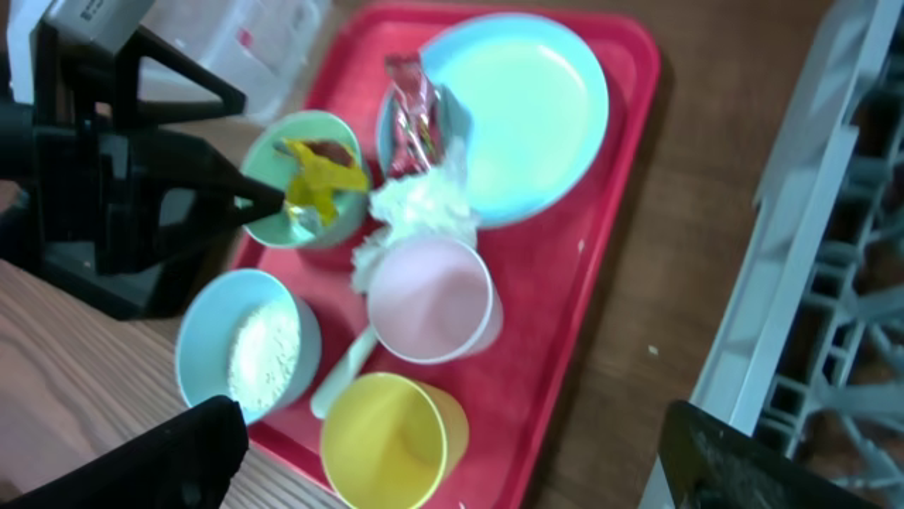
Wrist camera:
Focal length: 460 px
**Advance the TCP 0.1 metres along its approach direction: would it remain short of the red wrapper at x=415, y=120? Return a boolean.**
True

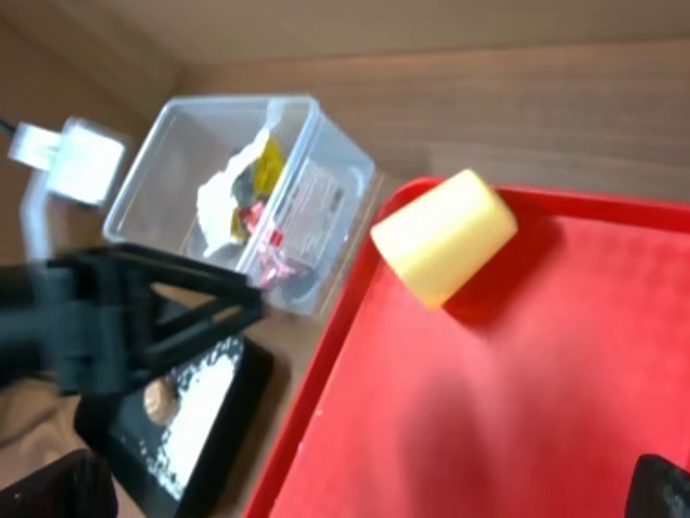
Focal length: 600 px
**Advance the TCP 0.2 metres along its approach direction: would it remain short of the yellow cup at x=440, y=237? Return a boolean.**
True

